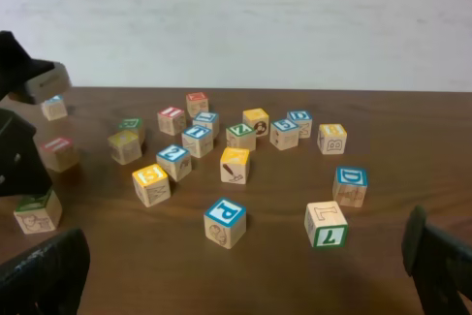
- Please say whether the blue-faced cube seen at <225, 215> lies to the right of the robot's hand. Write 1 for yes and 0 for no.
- 0
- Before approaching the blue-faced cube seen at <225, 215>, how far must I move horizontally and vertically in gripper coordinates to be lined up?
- left 0.7 inches; down 4.3 inches
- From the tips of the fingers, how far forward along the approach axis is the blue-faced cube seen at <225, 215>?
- 6.4 inches
